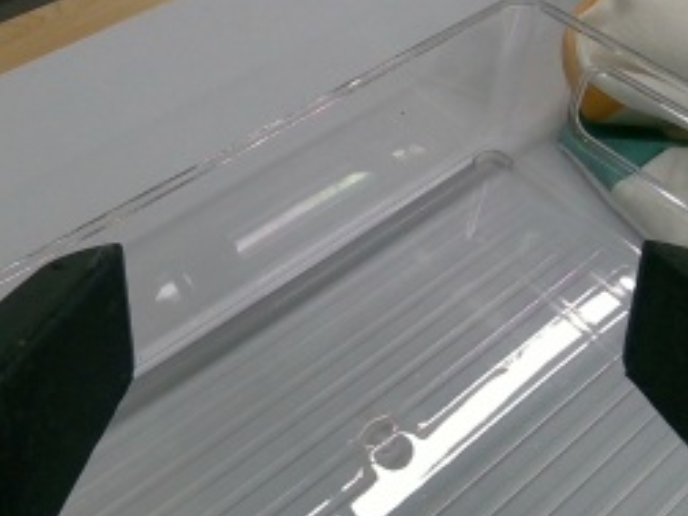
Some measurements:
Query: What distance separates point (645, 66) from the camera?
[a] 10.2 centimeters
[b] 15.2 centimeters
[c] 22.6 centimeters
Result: c
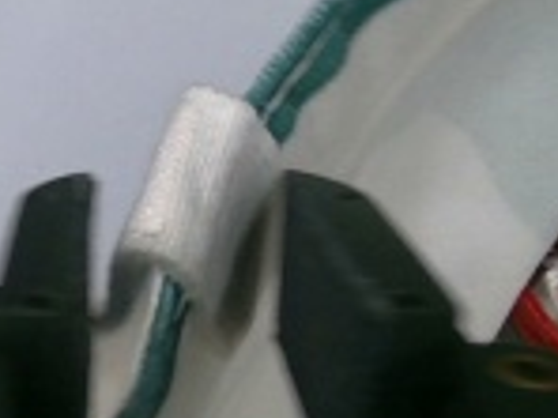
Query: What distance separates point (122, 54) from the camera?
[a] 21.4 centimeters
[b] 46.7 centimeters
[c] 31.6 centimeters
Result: c
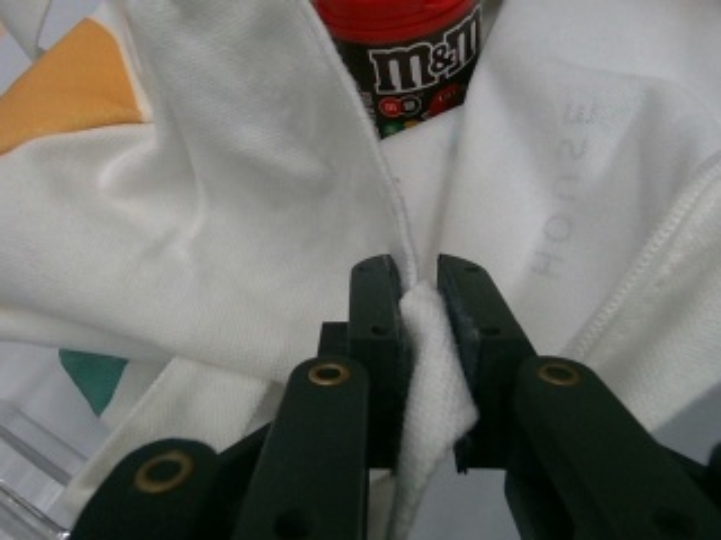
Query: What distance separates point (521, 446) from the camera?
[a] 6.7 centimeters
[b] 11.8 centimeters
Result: a
